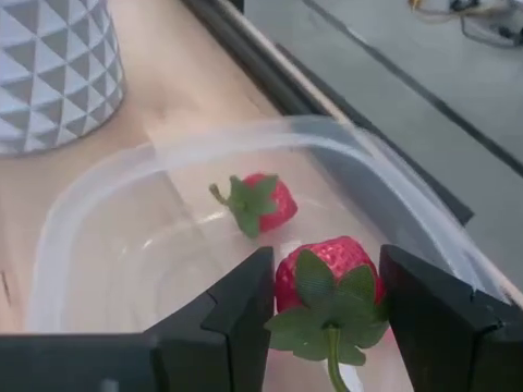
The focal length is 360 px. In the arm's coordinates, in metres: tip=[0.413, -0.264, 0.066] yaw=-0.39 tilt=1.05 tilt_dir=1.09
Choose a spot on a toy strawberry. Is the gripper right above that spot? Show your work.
Toy strawberry: pixel (328, 322)
Where the gripper would land: (328, 259)
Gap right in the picture ≈ -0.001 m
Gap up in the picture ≈ -0.021 m
Picture right, in the arm's axes = (cos(yaw), sin(yaw)) = (cos(-0.39), sin(-0.39)) = (0.925, -0.380)
Picture up, in the arm's axes = (-sin(yaw), cos(yaw)) = (0.380, 0.925)
Move = gap right × picture right + gap up × picture up = -0.001 × (0.925, -0.380) + (-0.021) × (0.380, 0.925) = (-0.009, -0.019) m
Target = tip + move = (0.413, -0.264) + (-0.009, -0.019) = (0.404, -0.283) m
Length of the move = √((-0.009)² + (-0.019)²) = 0.021 m
Lined up (within 0.02 m)? 0.021 ≥ 0.02, so no
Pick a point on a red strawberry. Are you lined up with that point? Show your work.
Red strawberry: pixel (340, 250)
Where the gripper would land: (328, 259)
Gap right in the picture ≈ 0.002 m
Gap up in the picture ≈ -0.002 m
Picture right, in the arm's axes = (cos(yaw), sin(yaw)) = (cos(-0.39), sin(-0.39)) = (0.925, -0.380)
Picture up, in the arm's axes = (-sin(yaw), cos(yaw)) = (0.380, 0.925)
Move = gap right × picture right + gap up × picture up = 0.002 × (0.925, -0.380) + (-0.002) × (0.380, 0.925) = (0.001, -0.003) m
Target = tip + move = (0.413, -0.264) + (0.001, -0.003) = (0.414, -0.267) m
Length of the move = √(0.001² + (-0.003)²) = 0.003 m
Lined up (within 0.02 m)? 0.003 < 0.02, so yes
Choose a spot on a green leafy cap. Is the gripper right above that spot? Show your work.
Green leafy cap: pixel (251, 203)
Where the gripper would land: (328, 259)
Gap right in the picture ≈ -0.025 m
Gap up in the picture ≈ 0.053 m
Picture right, in the arm's axes = (cos(yaw), sin(yaw)) = (cos(-0.39), sin(-0.39)) = (0.925, -0.380)
Picture up, in the arm's axes = (-sin(yaw), cos(yaw)) = (0.380, 0.925)
Move = gap right × picture right + gap up × picture up = -0.025 × (0.925, -0.380) + 0.053 × (0.380, 0.925) = (-0.003, 0.059) m
Target = tip + move = (0.413, -0.264) + (-0.003, 0.059) = (0.410, -0.205) m
Length of the move = √((-0.003)² + 0.059²) = 0.059 m
Lined up (within 0.02 m)? 0.059 ≥ 0.02, so no
